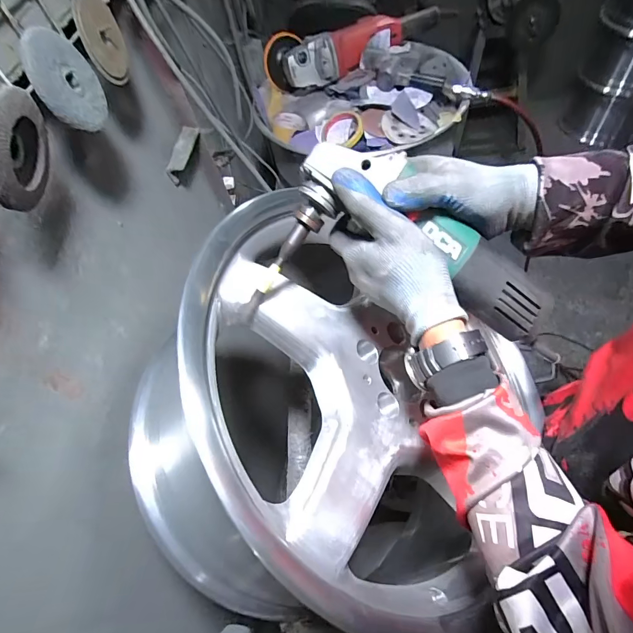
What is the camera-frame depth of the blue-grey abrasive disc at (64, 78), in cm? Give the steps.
Edges: (29, 27), (98, 131)
Actual span parallel to the image plane ~ 12.8 cm
Span in pixels = sqrt((98 - 29)**2 + (131 - 27)**2) = 125 px
Focal length ~ 370 px
Distance from the camera = focal length * actual span / span in pixels = 370 * 12.8 / 125 = 37.9 cm
